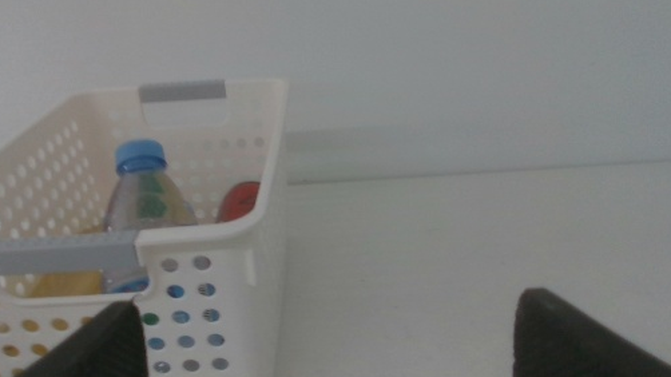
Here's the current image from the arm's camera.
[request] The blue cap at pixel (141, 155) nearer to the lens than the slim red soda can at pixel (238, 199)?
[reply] Yes
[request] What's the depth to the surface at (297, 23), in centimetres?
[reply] About 58.6cm
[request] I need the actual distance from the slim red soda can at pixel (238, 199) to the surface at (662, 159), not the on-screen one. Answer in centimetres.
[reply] About 47.0cm
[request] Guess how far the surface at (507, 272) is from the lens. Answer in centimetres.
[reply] About 48.6cm
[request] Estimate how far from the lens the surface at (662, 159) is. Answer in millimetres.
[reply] About 668mm
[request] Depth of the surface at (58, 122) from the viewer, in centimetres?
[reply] About 45.6cm
